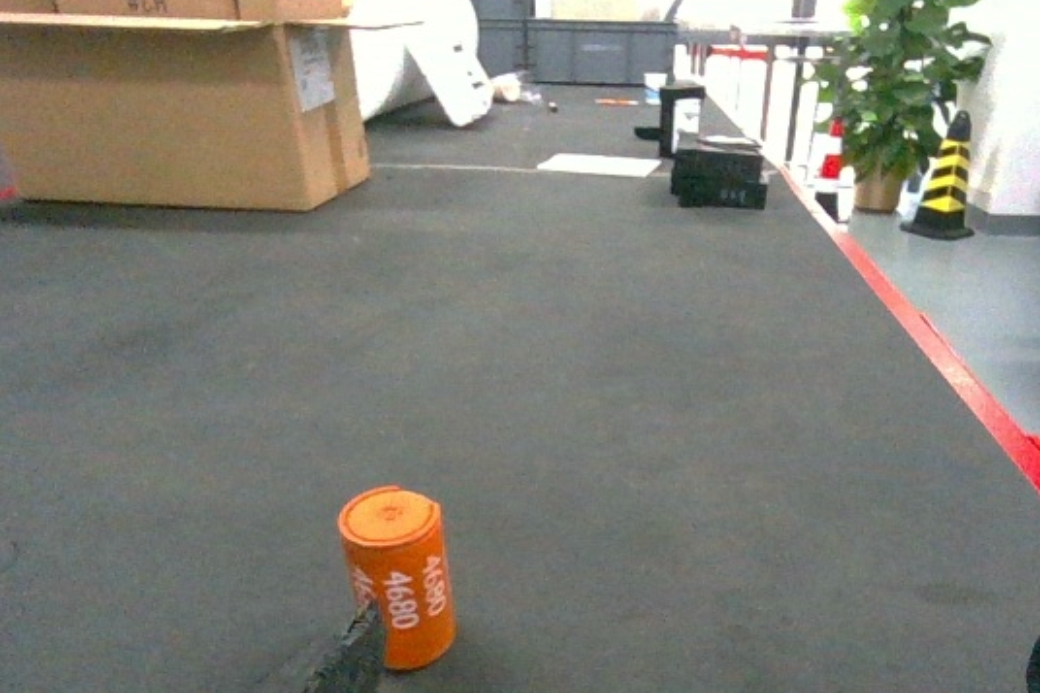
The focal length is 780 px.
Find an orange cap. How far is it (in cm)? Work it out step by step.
Pixel: (400, 575)
Edges: (385, 485), (411, 668)
Size in the image = sqrt((411 - 385)**2 + (668 - 485)**2) = 185 px
Actual size ~ 9.0 cm
Depth = focal length * actual size / size in the image = 780 * 9.0 / 185 = 37.9 cm
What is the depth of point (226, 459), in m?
0.546
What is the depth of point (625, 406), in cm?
63.3
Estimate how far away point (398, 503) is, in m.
0.364
